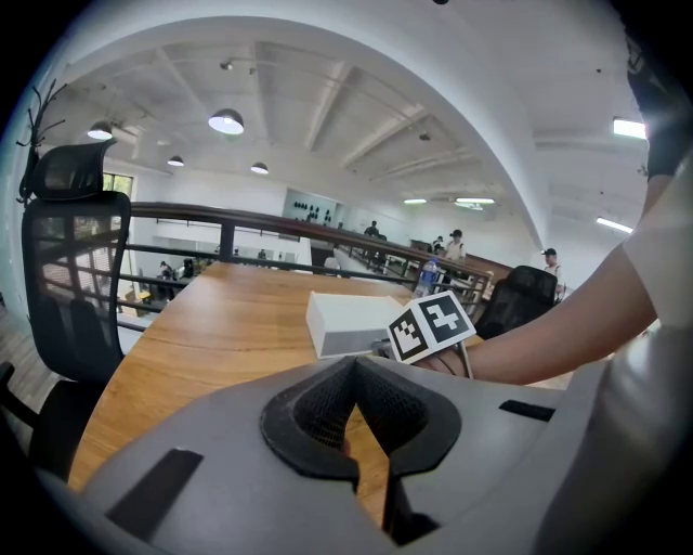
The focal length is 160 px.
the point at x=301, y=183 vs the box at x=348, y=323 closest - the box at x=348, y=323
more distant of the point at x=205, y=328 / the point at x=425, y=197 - the point at x=425, y=197
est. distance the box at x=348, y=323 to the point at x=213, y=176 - 7.38 m
